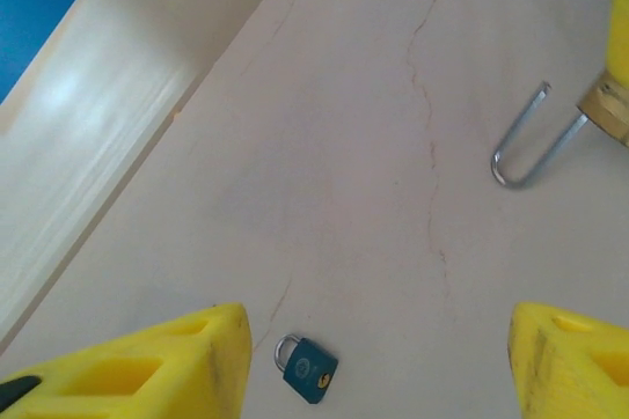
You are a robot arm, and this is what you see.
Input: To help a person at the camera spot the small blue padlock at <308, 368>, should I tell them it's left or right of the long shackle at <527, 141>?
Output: left
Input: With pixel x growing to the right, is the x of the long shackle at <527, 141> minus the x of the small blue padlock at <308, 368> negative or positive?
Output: positive
